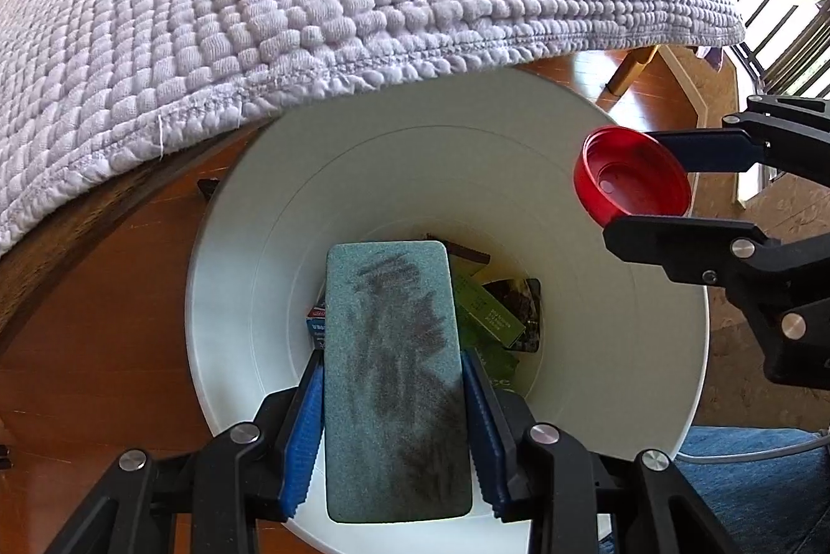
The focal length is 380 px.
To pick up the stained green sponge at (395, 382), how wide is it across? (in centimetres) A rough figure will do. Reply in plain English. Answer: The breadth of the stained green sponge at (395, 382) is about 4 centimetres.
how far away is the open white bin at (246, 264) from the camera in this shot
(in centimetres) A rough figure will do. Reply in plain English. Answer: From the viewpoint of this photo, the open white bin at (246, 264) is 18 centimetres away.
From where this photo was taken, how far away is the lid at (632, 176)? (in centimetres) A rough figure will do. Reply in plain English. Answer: The lid at (632, 176) lies at roughly 12 centimetres from the camera.
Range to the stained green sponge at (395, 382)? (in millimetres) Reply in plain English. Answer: The depth of the stained green sponge at (395, 382) is 101 millimetres.
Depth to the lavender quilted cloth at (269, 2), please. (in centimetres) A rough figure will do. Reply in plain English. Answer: The distance between the lens and the lavender quilted cloth at (269, 2) is 9 centimetres.
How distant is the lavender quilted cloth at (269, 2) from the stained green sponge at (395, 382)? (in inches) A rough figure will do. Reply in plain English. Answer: The lavender quilted cloth at (269, 2) lies at a distance from the stained green sponge at (395, 382) of about 5 inches.
